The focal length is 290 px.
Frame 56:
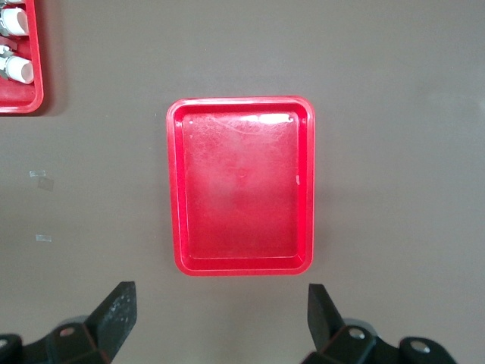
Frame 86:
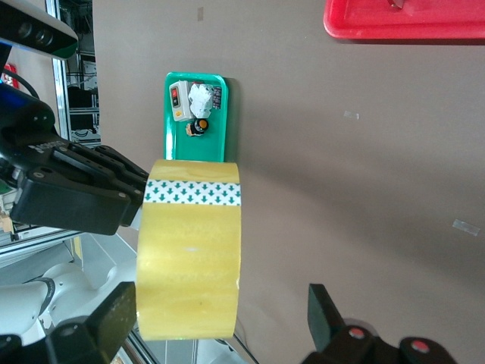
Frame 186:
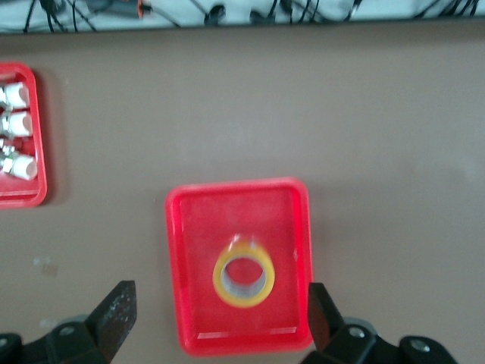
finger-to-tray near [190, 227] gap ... 42.6 centimeters
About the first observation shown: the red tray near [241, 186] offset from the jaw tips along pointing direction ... 41.1 centimeters
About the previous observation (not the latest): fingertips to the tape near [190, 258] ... 2.9 centimeters
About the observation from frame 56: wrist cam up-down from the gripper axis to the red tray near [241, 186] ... 0.5 centimeters up
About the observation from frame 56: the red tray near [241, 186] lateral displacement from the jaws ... 0.9 centimeters right
